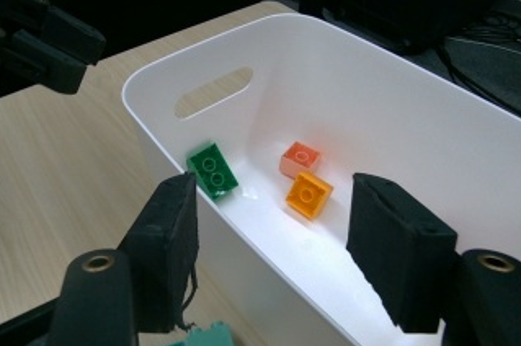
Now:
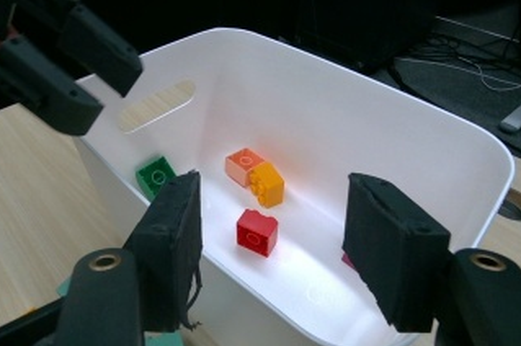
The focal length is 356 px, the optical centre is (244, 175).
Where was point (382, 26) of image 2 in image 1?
[437, 3]
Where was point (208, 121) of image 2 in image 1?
[261, 109]
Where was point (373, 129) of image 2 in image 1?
[443, 137]
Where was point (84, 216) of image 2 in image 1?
[132, 196]
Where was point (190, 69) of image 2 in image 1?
[249, 56]
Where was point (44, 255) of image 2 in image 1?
[95, 233]
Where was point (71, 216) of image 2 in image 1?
[119, 195]
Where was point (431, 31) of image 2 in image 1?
[490, 9]
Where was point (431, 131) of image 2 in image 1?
[514, 147]
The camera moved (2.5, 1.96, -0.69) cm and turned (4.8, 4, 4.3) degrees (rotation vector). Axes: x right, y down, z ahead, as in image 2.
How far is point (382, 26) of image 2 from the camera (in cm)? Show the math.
In image 1: (437, 3)
Lens distortion: small
With the camera's turn undone = (437, 3) rotated by (-4.8, -4, -4.3) degrees = (388, 31)
Parallax in x = 388 - 382 = 6 px, too small to triangulate
Estimated depth: about 158.0 cm
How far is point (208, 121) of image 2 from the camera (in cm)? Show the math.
In image 1: (261, 109)
Lens distortion: small
With the camera's turn undone = (261, 109) rotated by (-4.8, -4, -4.3) degrees = (232, 139)
Parallax in x = 232 - 208 = 24 px
Pixels from centre = 232 - 244 = -12 px
Depth = (focal length * move right - pixels from centre * move ahead) / parallax = (356 * 2.5 - (-12) * (-0.69)) / 24 = (890 - 8.28) / 24 = 881.72 / 24 = 36.7 cm
